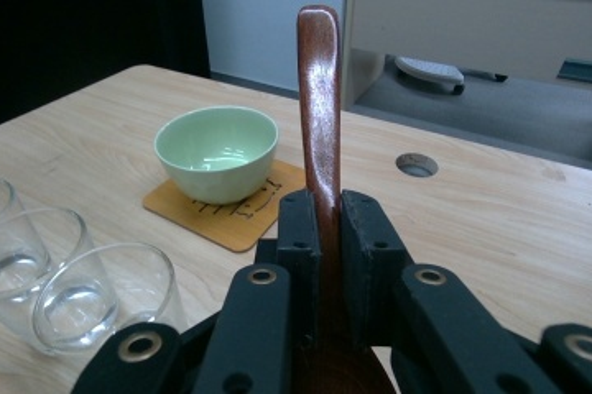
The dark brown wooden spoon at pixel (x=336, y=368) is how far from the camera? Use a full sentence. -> Relative to the camera, the dark brown wooden spoon at pixel (x=336, y=368) sits at a depth of 0.083 meters.
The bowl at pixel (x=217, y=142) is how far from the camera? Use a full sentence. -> Relative to the camera, the bowl at pixel (x=217, y=142) sits at a depth of 0.412 meters.
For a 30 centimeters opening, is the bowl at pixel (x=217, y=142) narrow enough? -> yes
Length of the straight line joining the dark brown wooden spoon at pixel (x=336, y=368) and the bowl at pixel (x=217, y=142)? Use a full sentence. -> From the dark brown wooden spoon at pixel (x=336, y=368) to the bowl at pixel (x=217, y=142) it is 0.359 meters.
